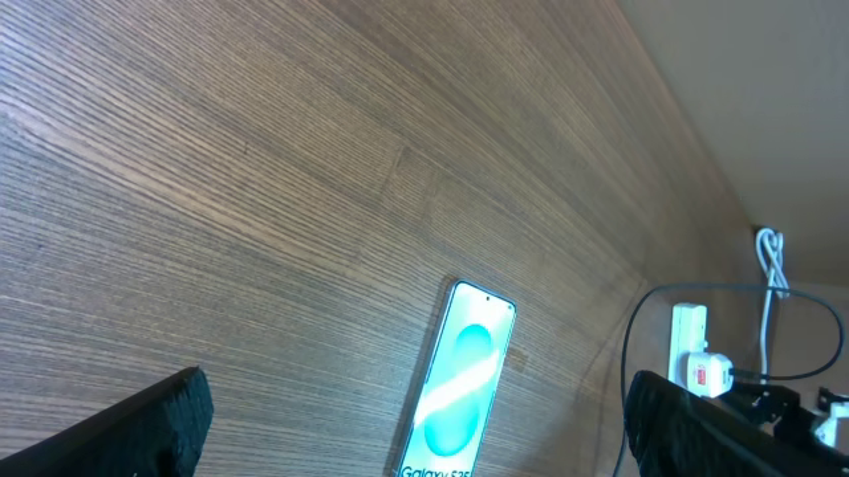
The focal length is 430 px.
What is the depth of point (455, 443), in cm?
30.5
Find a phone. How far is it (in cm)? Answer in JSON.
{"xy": [479, 313], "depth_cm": 31.7}
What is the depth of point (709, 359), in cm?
50.3
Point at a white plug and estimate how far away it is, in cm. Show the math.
Pixel: (709, 365)
Edge pixels: (687, 374), (731, 374)
Size in pixels = 731 - 687 = 44 px
Real size ~ 4.9 cm
Distance = focal length * real size / size in pixels = 430 * 4.9 / 44 = 47.9 cm
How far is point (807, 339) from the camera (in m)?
0.838
